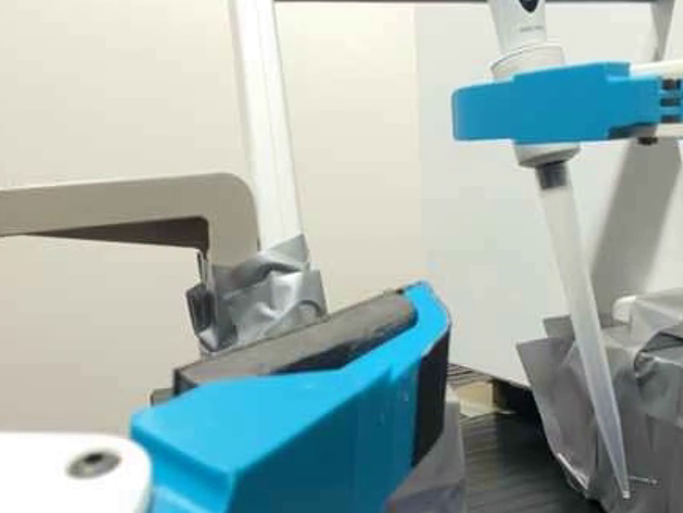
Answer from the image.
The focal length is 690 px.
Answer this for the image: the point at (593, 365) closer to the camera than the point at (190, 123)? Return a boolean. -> true
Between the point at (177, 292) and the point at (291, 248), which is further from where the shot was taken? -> the point at (177, 292)
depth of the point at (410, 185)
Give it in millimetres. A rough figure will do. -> 1120 millimeters
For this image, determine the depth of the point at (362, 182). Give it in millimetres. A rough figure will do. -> 1105 millimeters
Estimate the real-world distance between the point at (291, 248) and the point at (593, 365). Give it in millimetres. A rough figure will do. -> 213 millimeters
